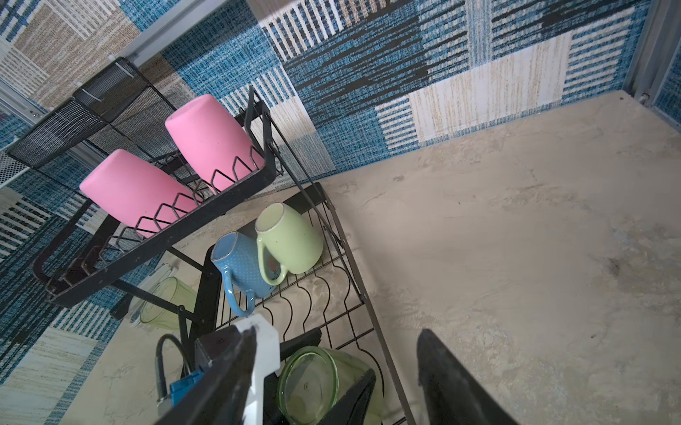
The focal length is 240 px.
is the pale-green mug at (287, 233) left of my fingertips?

Yes

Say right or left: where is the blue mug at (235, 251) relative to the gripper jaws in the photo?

left

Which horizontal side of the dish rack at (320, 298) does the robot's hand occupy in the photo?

right

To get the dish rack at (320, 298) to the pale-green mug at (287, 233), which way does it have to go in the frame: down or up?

up

